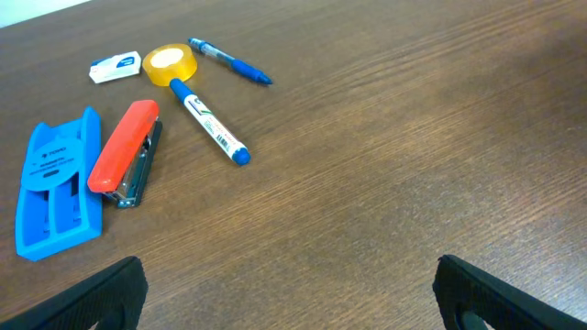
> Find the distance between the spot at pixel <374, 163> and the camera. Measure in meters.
I'd estimate 0.244 m.
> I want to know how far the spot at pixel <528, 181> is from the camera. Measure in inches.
8.7 in or so.
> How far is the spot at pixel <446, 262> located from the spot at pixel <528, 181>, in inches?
Somewhere around 7.3 in.
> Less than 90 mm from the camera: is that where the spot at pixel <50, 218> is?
nope
